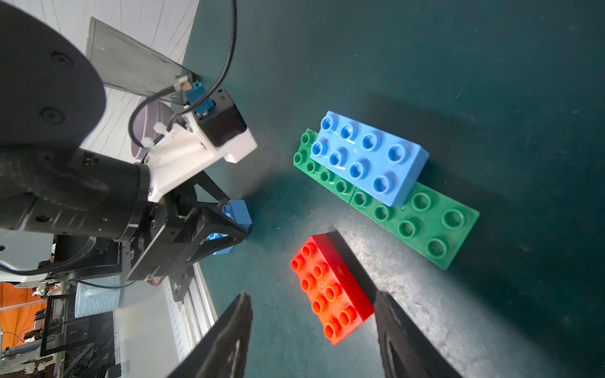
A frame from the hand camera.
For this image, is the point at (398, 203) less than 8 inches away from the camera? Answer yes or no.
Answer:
yes
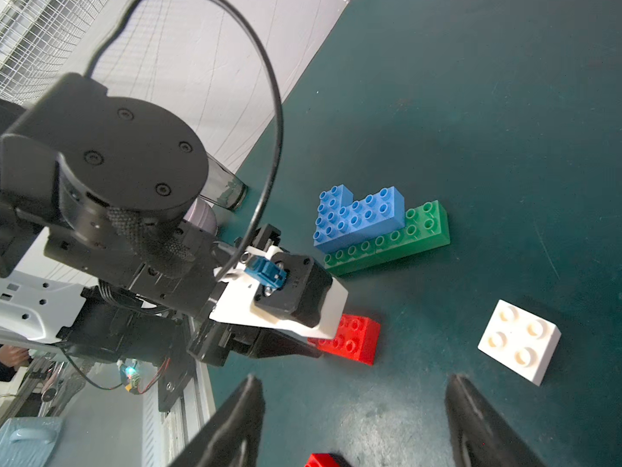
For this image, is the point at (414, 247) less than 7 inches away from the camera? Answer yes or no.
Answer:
no
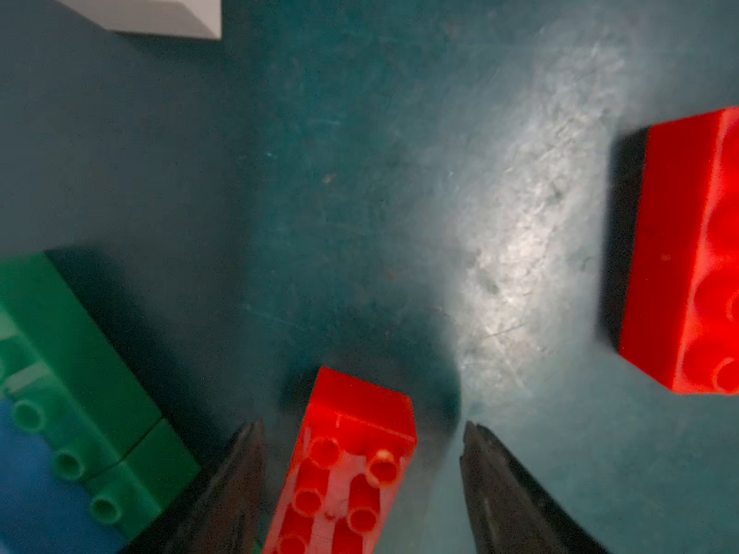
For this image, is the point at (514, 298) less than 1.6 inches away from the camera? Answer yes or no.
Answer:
no
